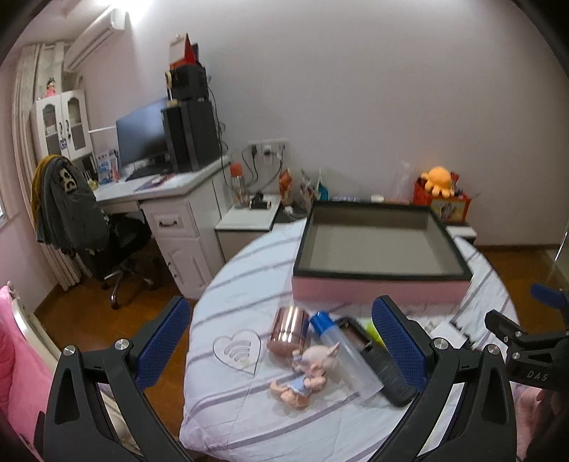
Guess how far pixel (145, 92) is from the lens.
108.8 cm.

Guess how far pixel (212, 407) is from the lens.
17.9 cm.

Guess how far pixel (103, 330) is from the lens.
99.7 cm.

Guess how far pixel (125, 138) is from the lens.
113.3 cm.

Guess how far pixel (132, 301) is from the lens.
123.3 cm.

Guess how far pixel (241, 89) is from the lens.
104.5 cm.

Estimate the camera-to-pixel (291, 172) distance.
126.1 cm.

